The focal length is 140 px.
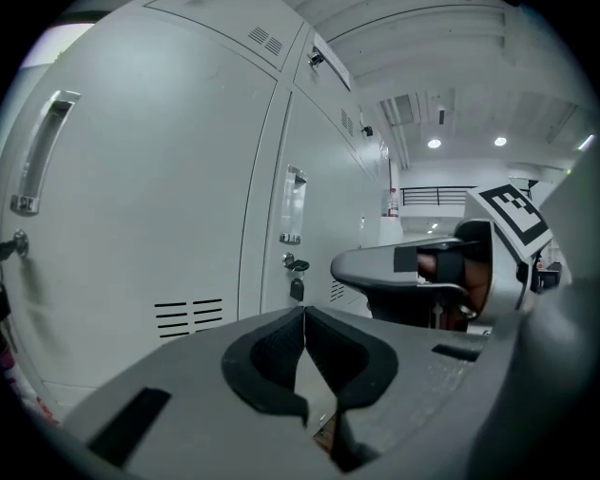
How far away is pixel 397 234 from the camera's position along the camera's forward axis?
70.5 cm

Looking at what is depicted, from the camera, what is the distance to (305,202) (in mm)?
217

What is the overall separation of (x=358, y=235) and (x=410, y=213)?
6554mm

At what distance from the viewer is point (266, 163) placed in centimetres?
16.2

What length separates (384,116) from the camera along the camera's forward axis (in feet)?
9.989

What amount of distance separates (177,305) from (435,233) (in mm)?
7240

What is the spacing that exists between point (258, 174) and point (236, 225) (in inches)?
2.58

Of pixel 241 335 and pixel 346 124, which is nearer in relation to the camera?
pixel 241 335

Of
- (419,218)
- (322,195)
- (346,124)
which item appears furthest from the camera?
(419,218)

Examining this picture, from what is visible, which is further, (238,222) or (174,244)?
(238,222)

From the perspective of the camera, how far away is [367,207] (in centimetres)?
45.1

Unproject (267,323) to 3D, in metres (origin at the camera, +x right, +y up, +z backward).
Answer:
(-0.020, -0.052, -0.080)

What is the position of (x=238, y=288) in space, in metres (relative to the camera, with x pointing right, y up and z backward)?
(-0.068, -0.054, -0.147)

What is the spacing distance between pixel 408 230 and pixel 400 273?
23.581ft

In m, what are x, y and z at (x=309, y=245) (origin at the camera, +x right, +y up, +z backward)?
(0.015, -0.009, -0.229)

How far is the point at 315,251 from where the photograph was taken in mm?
241

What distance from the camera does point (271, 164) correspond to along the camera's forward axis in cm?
16.7

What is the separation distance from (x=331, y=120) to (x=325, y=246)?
0.946ft

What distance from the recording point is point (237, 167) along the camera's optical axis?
5.35 inches

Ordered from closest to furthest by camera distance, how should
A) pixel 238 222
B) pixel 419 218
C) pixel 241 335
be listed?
1. pixel 241 335
2. pixel 238 222
3. pixel 419 218

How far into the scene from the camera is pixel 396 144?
414.6cm

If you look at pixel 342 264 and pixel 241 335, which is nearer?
pixel 241 335

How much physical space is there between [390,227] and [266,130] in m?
0.666
